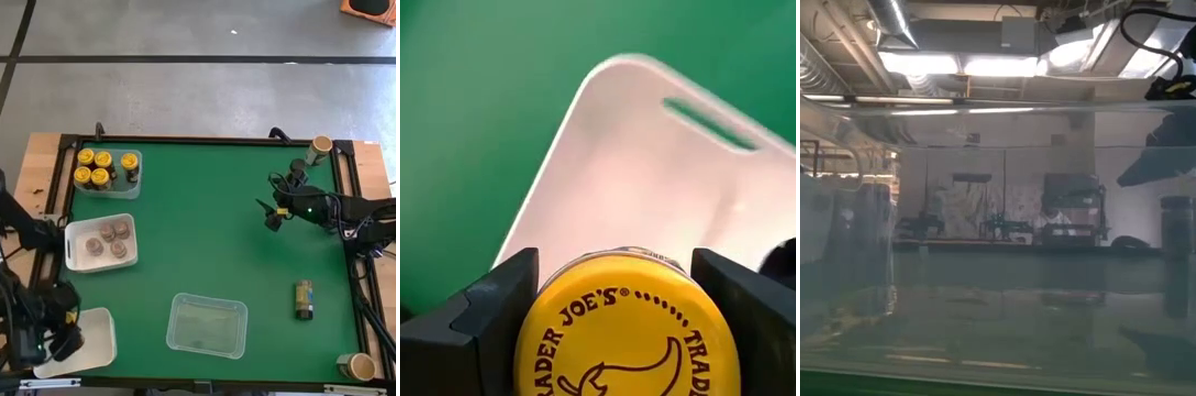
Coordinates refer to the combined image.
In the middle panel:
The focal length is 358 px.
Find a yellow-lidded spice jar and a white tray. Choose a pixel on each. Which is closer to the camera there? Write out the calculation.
Yellow-lidded spice jar: pixel (623, 329), depth ≈ 7.2 cm
White tray: pixel (658, 175), depth ≈ 23.9 cm
Compare the depths: 7.2 < 23.9
Answer: yellow-lidded spice jar
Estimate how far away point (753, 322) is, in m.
0.067
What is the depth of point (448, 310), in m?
0.065
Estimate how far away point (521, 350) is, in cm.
7.4
